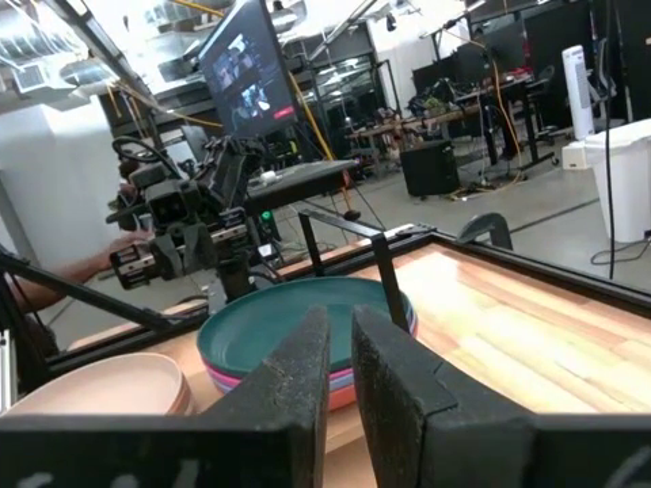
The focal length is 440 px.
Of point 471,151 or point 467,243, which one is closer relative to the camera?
point 467,243

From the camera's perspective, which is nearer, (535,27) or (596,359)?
(596,359)

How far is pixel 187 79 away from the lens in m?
4.961

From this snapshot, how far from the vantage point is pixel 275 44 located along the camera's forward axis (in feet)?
3.698

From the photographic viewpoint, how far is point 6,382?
627 mm

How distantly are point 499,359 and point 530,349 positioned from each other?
0.032m

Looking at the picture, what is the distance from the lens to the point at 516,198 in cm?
381.7

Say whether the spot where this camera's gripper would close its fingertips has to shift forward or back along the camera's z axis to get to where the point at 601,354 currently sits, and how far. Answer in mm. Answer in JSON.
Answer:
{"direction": "forward", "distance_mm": 299}

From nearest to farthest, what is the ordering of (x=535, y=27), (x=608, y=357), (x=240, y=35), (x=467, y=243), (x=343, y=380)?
(x=343, y=380), (x=608, y=357), (x=467, y=243), (x=240, y=35), (x=535, y=27)

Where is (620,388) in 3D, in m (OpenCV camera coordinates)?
(0.236, 0.116, 0.362)

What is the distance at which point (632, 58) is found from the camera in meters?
3.690

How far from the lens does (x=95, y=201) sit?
4853mm

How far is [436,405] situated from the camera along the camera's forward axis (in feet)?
0.200

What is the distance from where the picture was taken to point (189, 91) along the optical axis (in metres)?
5.019

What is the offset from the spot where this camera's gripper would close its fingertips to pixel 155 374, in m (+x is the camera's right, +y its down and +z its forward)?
(-0.183, 0.118, 0.340)

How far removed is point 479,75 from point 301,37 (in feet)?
6.767

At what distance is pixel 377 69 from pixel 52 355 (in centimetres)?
516.1

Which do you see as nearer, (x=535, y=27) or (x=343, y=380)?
(x=343, y=380)

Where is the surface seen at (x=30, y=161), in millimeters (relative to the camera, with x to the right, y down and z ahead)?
(-3218, -895, 4603)

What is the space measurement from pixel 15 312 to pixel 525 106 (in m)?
4.785

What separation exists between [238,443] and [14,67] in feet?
17.141

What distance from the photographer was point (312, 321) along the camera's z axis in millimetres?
94

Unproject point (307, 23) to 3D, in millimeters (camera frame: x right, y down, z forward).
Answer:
(-221, -2573, 5134)

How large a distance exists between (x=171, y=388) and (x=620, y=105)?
178.76 inches

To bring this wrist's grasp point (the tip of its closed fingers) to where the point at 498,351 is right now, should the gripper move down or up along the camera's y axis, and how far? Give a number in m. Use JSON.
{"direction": "down", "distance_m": 0.091}

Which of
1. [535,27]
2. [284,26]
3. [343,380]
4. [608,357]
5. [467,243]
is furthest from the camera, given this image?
[284,26]

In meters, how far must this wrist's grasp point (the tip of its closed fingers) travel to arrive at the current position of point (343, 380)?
0.234
